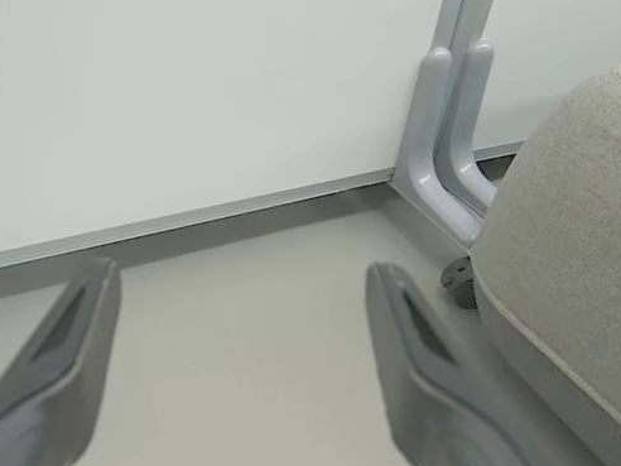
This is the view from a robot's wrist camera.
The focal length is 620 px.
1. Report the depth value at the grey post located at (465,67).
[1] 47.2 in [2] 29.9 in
2
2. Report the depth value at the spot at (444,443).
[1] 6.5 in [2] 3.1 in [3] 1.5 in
2
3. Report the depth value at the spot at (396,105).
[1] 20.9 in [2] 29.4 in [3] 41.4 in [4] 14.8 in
2
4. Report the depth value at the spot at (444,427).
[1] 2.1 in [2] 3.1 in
2
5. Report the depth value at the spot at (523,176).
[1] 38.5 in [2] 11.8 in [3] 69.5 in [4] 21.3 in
4
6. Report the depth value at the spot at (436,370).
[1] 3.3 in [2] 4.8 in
1
